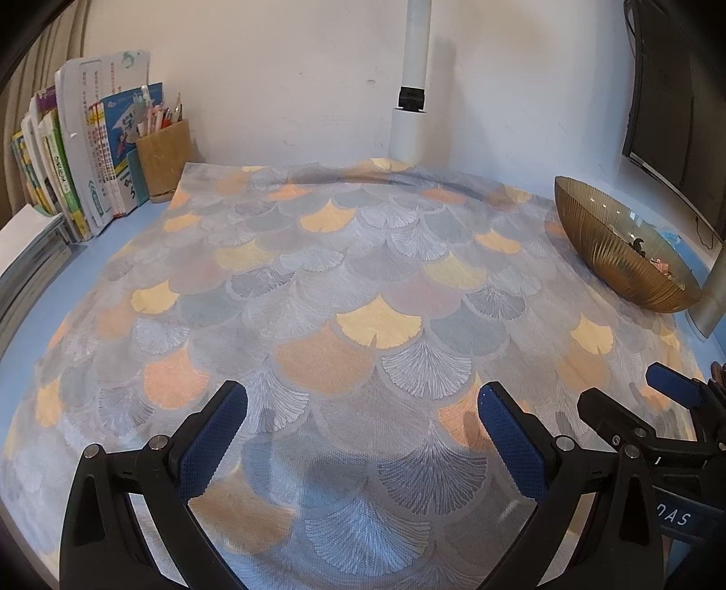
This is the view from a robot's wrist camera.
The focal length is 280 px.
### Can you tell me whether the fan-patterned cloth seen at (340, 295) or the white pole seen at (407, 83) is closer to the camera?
The fan-patterned cloth.

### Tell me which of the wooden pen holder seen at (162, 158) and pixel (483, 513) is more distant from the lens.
The wooden pen holder seen at (162, 158).

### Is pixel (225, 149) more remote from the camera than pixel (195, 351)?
Yes.

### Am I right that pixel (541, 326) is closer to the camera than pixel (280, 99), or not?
Yes.

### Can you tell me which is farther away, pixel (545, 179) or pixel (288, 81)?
Pixel (545, 179).

